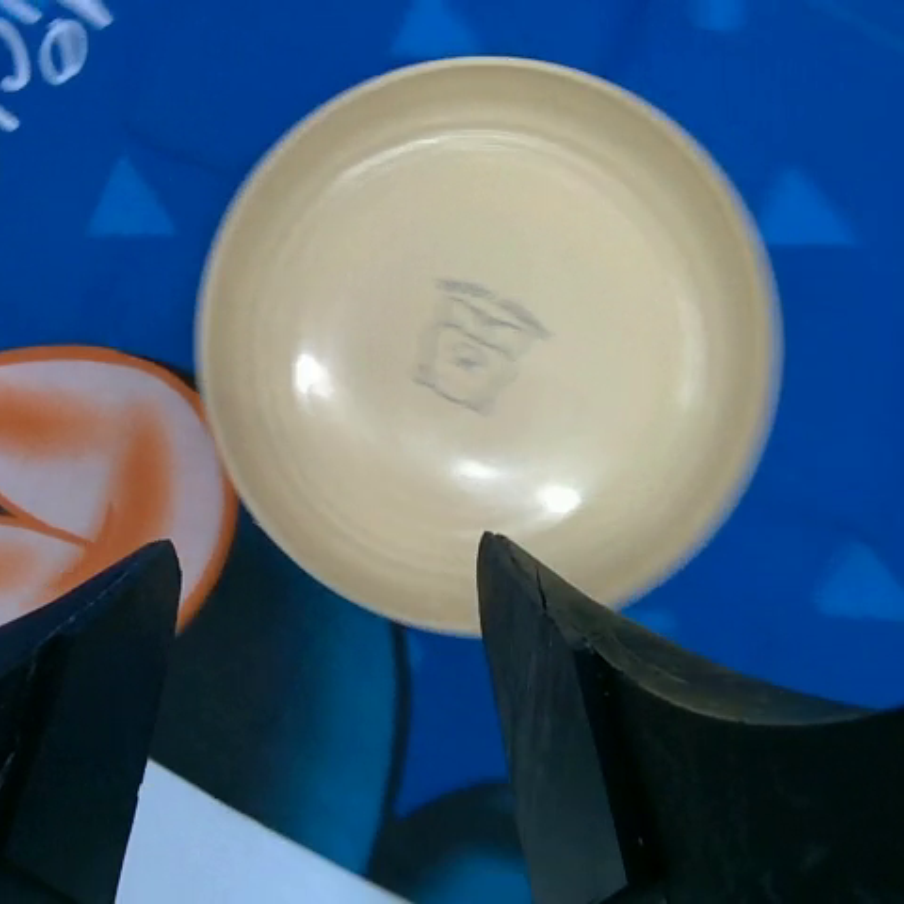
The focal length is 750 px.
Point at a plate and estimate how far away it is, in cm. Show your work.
Position in the image: (490, 300)
Edges: (204, 395), (772, 288)
Size in the image = √((772 - 204)² + (395 - 288)²) = 578 px
Physical size ≈ 19.9 cm
Depth = focal length · physical size / size in the image = 750 · 19.9 / 578 = 25.8 cm
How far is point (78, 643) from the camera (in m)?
0.093
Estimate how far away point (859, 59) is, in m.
0.274
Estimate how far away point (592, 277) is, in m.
0.276
